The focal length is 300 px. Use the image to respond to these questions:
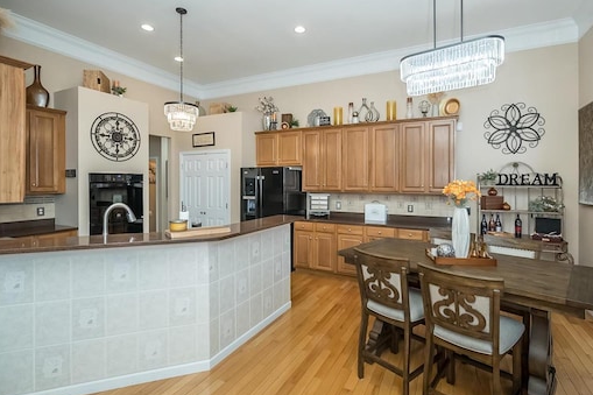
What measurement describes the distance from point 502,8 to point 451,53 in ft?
6.00

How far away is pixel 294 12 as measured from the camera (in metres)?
3.31

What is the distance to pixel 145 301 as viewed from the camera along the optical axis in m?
2.21

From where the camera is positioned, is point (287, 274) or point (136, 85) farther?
point (136, 85)

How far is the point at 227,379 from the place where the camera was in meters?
2.23

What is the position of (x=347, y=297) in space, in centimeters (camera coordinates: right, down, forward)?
(66, 126, 372)

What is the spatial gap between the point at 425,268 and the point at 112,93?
4699 millimetres

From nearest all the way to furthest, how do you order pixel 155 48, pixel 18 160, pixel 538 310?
pixel 538 310 → pixel 18 160 → pixel 155 48

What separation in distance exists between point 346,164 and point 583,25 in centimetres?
321

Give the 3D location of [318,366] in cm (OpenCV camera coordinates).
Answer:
(18, 133, 235)

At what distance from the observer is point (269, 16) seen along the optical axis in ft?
11.3

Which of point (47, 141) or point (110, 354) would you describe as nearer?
point (110, 354)

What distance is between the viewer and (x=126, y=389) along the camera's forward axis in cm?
216

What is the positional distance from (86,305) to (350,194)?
12.3 feet

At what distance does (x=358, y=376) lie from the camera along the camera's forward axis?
7.22ft

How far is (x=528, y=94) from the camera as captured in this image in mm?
3574

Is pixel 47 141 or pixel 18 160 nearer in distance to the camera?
pixel 18 160

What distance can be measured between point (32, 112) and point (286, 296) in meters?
3.65

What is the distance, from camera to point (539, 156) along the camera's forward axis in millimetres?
3517

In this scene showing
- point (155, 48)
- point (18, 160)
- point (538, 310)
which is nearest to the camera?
point (538, 310)

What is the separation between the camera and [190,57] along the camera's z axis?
15.3 feet

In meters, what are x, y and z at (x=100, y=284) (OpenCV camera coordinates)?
(-1.32, 0.59, 2.10)

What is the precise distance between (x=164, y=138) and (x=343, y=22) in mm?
4007
